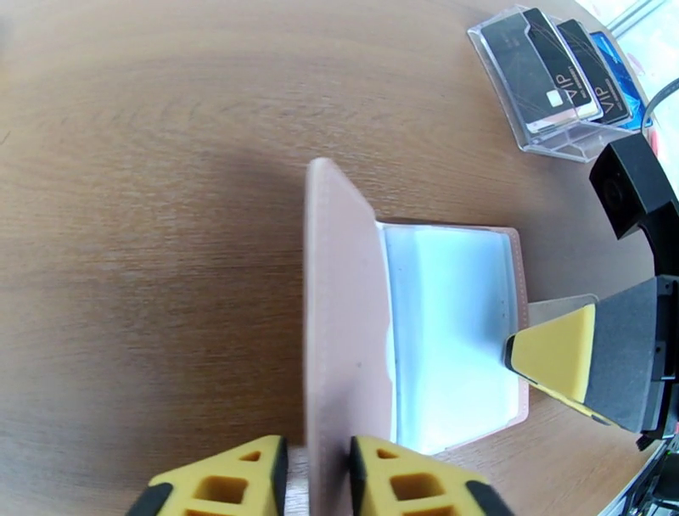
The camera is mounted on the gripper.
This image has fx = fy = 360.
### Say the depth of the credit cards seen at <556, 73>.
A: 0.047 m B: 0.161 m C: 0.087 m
B: 0.161 m

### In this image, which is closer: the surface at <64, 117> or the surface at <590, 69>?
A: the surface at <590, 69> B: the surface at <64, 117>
B: the surface at <64, 117>

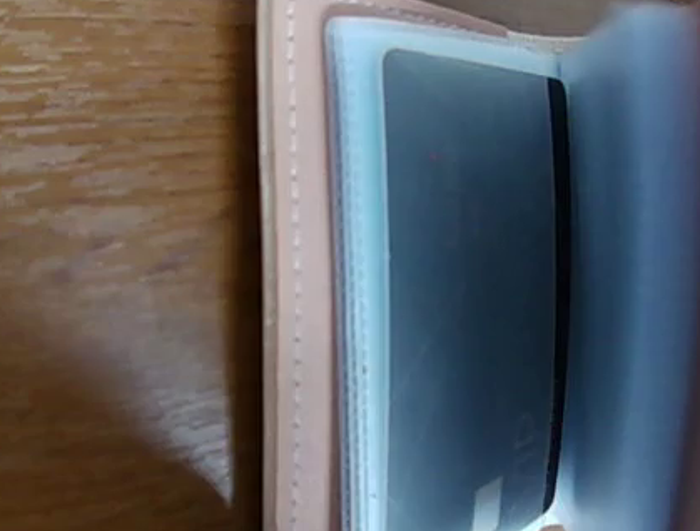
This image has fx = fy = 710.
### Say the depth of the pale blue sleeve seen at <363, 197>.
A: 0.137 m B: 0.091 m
B: 0.091 m

